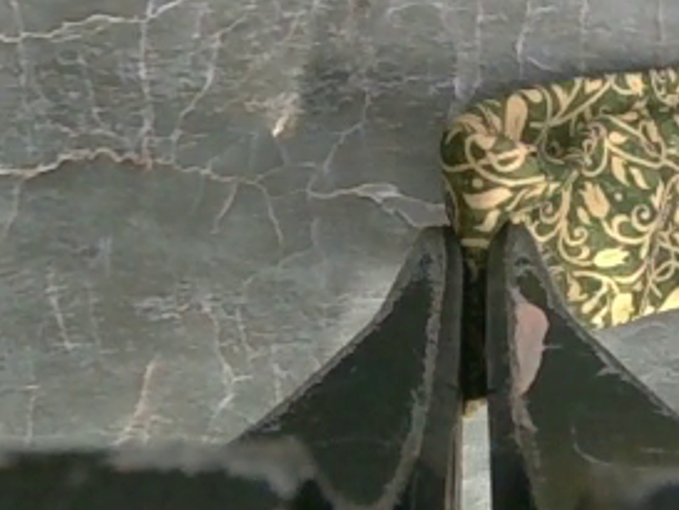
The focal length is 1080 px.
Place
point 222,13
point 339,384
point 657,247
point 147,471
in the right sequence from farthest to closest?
point 657,247
point 222,13
point 339,384
point 147,471

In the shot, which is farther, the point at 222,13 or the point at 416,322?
the point at 222,13

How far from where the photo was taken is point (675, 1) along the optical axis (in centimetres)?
18.0

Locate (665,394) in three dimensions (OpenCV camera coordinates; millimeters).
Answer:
(61, 26, 198)

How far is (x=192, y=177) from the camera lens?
0.161 meters

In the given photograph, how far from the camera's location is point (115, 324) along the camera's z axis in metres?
0.162

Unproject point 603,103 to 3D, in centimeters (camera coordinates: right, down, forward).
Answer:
(4.5, -2.5, 17.6)

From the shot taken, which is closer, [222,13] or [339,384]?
[339,384]

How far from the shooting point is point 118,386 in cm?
16.5

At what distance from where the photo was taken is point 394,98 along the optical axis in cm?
16.7

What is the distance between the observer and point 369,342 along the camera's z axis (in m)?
0.105

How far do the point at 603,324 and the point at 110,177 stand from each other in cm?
8.5

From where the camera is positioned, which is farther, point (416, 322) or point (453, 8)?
point (453, 8)

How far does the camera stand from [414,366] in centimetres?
9.7

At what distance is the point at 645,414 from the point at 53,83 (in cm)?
9.8

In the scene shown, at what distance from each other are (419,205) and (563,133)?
27 mm

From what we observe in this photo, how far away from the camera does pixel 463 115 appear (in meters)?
0.170

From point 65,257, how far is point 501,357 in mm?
79

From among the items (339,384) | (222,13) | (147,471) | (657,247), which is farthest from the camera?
(657,247)

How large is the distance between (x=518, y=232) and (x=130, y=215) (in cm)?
5.6

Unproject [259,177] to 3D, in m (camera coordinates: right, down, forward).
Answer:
(-0.011, -0.012, 0.164)

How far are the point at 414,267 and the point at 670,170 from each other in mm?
74

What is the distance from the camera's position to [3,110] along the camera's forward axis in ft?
0.493
